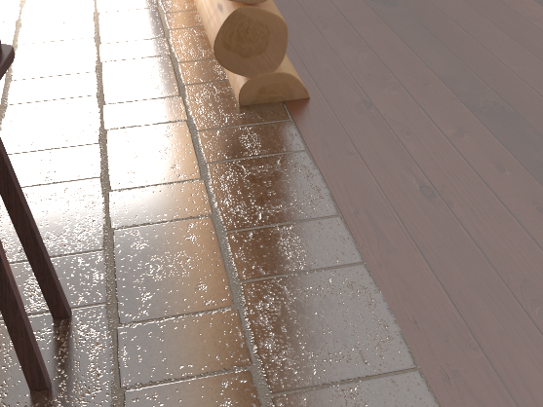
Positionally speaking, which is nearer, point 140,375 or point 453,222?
point 140,375

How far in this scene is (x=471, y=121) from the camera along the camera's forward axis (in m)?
3.66

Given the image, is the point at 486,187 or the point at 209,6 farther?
the point at 209,6

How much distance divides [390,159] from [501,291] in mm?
913

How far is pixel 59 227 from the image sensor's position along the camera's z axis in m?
3.08

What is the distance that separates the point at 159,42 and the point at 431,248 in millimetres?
2361

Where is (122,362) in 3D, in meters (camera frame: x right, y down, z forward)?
(-0.41, 0.44, 2.45)

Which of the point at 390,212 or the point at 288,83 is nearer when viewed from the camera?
the point at 390,212

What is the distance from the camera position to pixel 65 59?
448 cm

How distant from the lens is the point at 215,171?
3.37 metres

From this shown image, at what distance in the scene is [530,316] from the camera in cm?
253

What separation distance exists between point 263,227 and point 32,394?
3.26 feet

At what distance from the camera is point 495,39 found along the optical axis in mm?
4486

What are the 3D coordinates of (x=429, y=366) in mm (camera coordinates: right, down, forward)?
(432, 445, 2369)

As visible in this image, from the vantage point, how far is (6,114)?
3924 mm

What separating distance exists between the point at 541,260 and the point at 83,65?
2.61m

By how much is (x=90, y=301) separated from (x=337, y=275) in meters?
0.77

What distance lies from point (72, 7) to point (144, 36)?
0.77 metres

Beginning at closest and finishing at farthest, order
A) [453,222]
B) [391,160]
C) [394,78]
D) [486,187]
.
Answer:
[453,222] → [486,187] → [391,160] → [394,78]

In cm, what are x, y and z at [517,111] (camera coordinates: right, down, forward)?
(107, -40, 372)

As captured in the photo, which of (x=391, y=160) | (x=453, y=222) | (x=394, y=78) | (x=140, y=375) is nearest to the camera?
(x=140, y=375)

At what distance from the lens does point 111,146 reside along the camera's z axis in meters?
3.60

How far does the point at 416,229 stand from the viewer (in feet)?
9.70
